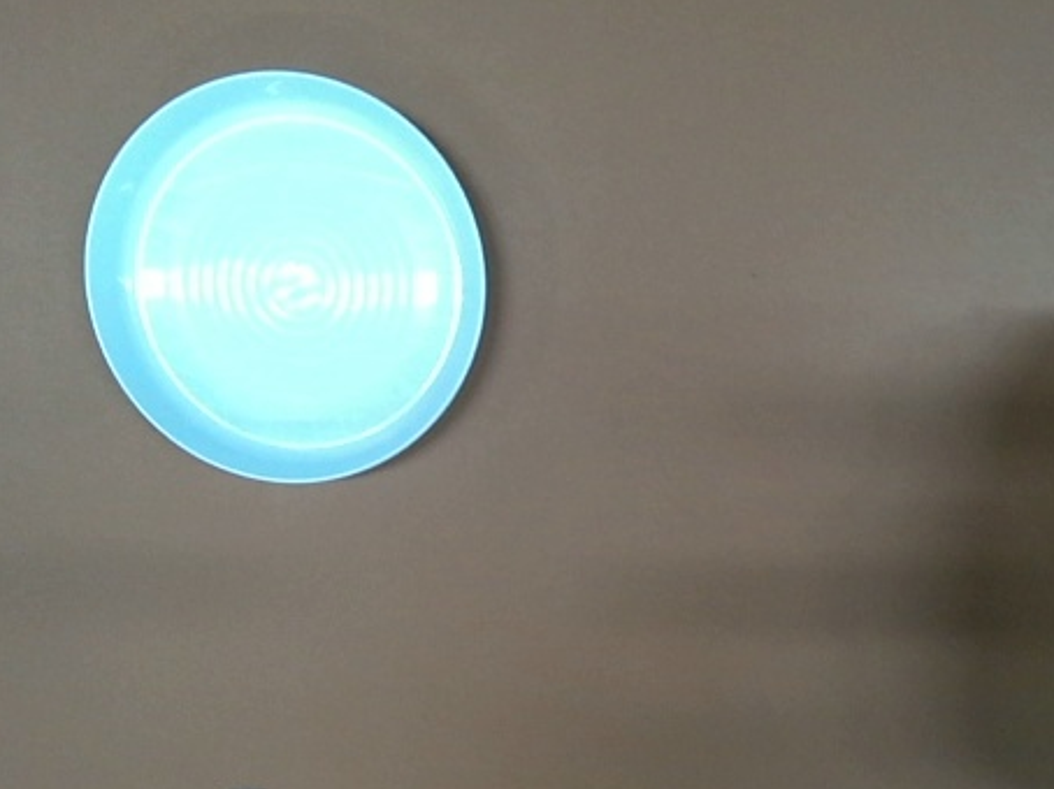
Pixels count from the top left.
Compared to 40 centimeters, is the blue plate at pixel (286, 274) wider?
A. Yes
B. No
Answer:
B
